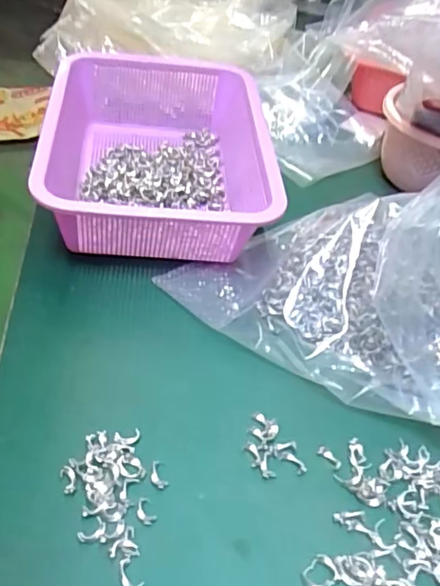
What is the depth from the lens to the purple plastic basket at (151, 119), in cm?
59.2
